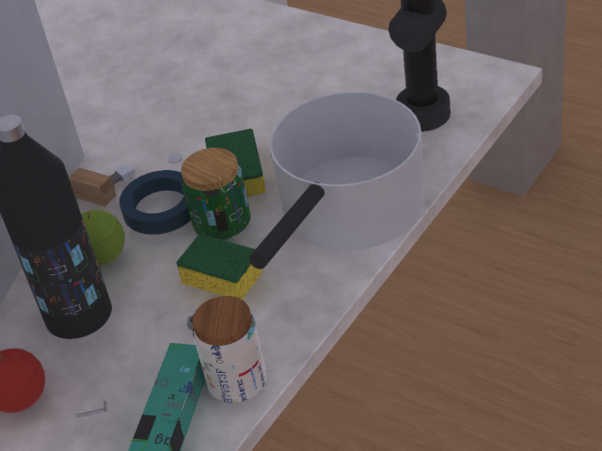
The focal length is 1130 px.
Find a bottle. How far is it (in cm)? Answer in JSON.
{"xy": [50, 235], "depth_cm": 132.1}
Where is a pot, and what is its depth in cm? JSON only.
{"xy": [345, 156], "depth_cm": 163.0}
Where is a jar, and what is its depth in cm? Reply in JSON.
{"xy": [215, 193], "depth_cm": 148.0}
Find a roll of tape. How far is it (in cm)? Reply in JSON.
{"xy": [148, 188], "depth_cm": 162.4}
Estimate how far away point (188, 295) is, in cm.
146.9
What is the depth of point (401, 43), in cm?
157.4
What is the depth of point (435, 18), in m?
1.556
